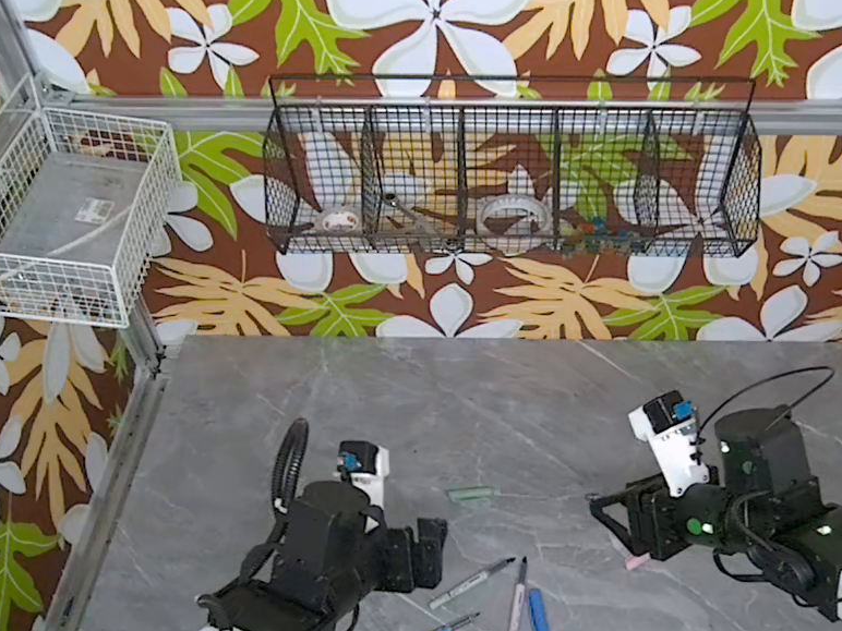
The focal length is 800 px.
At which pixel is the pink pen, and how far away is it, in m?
(516, 628), 0.940 m
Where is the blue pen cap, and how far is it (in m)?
(537, 601), 0.963 m
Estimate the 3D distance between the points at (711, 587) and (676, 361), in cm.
38.5
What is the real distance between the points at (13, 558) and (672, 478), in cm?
74.8
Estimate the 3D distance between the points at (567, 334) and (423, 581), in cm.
58.7
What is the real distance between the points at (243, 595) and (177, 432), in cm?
58.3
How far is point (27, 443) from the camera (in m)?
0.958
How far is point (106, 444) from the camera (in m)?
1.153
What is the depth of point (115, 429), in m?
1.187
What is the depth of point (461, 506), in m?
1.054
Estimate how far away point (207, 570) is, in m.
0.999
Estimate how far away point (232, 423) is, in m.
1.148
